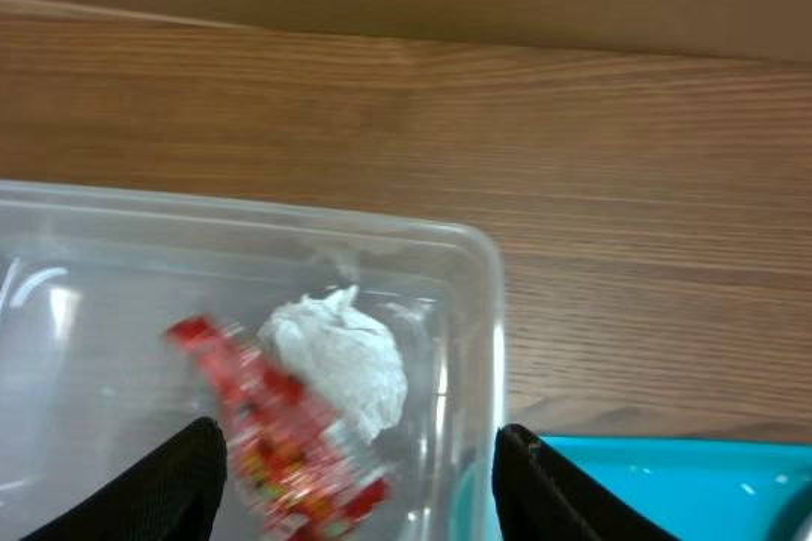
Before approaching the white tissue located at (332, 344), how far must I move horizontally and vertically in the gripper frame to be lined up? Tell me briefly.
Move 0.017 m left and 0.087 m down.
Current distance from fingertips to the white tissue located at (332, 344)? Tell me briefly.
I'd put it at 0.183 m.
